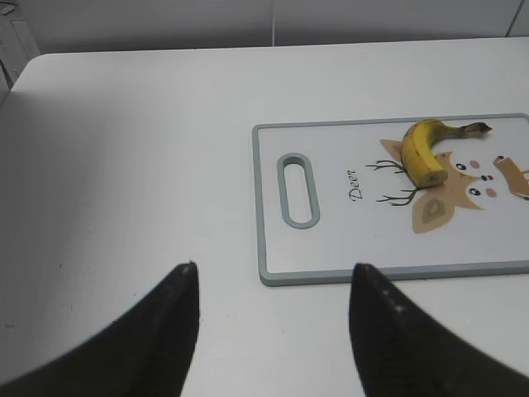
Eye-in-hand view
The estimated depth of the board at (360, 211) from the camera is 436 mm.
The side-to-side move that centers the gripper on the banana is 165 mm right.
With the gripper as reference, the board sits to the right.
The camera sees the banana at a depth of 442 mm.
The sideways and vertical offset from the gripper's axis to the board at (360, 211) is 98 mm right and 106 mm down.
